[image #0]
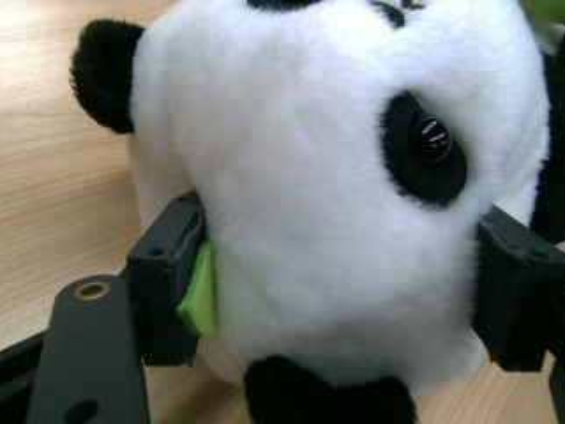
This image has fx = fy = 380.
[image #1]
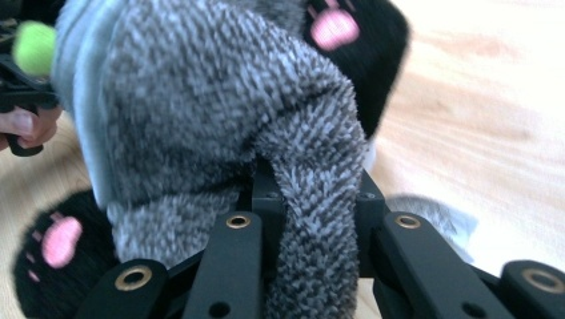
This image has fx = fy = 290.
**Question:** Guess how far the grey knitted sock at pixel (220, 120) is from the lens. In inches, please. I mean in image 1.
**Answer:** The camera is 3.2 inches from the grey knitted sock at pixel (220, 120).

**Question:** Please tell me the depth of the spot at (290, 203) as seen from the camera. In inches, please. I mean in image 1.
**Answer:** 3.1 inches or so.

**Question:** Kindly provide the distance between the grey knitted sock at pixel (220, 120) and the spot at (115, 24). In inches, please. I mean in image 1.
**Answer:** Around 1.4 inches.

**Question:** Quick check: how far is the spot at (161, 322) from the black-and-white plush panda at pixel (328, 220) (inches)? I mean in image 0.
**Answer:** Straight line: 1.6 inches.

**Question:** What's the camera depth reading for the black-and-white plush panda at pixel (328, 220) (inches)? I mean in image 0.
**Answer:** 3.3 inches from the camera.

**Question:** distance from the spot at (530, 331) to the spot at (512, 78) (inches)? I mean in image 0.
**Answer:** Estimated: 2.3 inches.

